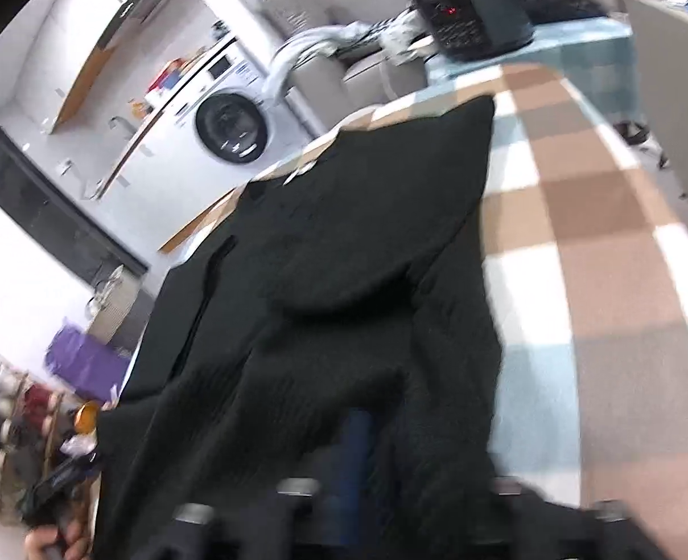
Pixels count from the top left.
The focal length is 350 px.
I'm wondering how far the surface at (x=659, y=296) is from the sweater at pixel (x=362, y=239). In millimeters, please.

Straight line: 193 mm.

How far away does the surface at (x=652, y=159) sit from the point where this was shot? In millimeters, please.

The camera is 626 mm from the surface at (x=652, y=159).

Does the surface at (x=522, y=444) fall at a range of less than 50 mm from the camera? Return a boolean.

False

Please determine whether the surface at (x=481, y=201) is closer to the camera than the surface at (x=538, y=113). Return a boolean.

True

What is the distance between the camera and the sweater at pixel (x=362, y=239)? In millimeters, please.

That's 249 mm.

